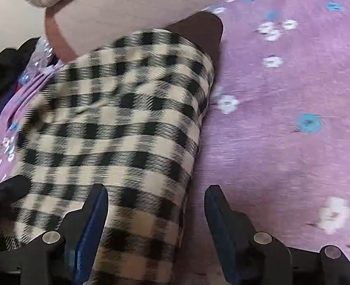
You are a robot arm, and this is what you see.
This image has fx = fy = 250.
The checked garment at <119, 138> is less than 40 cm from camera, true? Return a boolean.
True
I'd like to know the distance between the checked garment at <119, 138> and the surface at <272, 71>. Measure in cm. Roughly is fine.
About 19 cm
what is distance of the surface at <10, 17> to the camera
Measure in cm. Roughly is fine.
About 76 cm
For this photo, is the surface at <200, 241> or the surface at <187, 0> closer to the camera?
The surface at <200, 241>
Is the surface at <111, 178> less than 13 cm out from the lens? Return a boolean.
False
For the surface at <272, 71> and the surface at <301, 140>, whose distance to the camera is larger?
The surface at <272, 71>
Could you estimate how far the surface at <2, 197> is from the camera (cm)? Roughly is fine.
About 17 cm
